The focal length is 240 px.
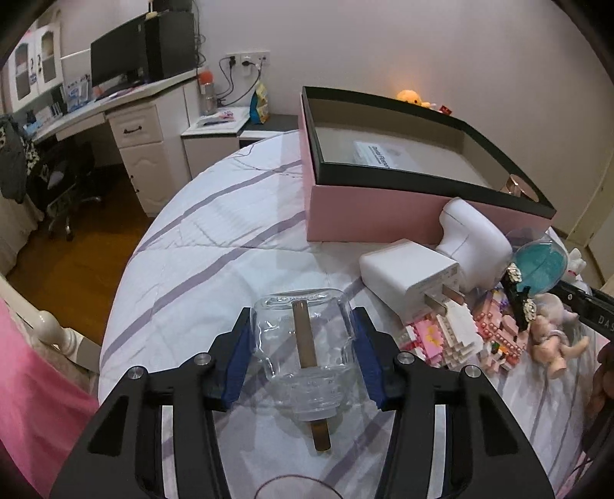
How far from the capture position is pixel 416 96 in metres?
0.900

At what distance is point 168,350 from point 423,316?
5.30 inches

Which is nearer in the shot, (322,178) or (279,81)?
(322,178)

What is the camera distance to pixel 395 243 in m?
0.141

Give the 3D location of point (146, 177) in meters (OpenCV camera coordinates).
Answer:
(-0.774, -0.373, 0.961)

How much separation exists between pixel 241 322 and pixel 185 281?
5.5 cm

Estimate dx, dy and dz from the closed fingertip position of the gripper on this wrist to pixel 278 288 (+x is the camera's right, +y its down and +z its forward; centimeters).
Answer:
(-1.3, -1.4, 0.5)

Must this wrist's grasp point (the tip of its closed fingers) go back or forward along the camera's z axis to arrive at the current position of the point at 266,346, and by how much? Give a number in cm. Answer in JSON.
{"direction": "back", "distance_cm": 2.5}

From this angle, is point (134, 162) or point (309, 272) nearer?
point (309, 272)

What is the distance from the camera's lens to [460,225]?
0.124 meters

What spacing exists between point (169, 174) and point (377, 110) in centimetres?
101.1

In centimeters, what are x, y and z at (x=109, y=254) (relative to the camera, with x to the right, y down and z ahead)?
(-105.6, 1.2, 99.0)

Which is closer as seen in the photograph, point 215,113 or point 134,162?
point 134,162

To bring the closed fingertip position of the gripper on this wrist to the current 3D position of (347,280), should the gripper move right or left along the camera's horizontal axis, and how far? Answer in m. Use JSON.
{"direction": "right", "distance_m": 0.029}

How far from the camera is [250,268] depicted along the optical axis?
0.143 meters

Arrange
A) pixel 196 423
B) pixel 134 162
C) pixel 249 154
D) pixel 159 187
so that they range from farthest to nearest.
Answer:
1. pixel 159 187
2. pixel 134 162
3. pixel 249 154
4. pixel 196 423

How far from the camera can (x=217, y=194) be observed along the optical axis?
18.8 centimetres

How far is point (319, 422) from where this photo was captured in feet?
0.271

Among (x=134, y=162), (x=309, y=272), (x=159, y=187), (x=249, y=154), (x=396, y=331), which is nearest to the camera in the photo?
(x=396, y=331)

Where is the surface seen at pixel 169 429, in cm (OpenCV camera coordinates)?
(-6.3, 8.4, 7.5)

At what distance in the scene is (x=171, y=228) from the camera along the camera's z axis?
0.161 metres

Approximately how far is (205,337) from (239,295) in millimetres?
31

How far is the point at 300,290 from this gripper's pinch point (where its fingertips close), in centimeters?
1.4

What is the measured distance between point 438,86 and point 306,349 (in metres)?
1.510

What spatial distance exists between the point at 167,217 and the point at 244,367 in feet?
0.465

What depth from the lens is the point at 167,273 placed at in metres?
0.135

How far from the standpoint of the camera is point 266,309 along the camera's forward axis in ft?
0.390
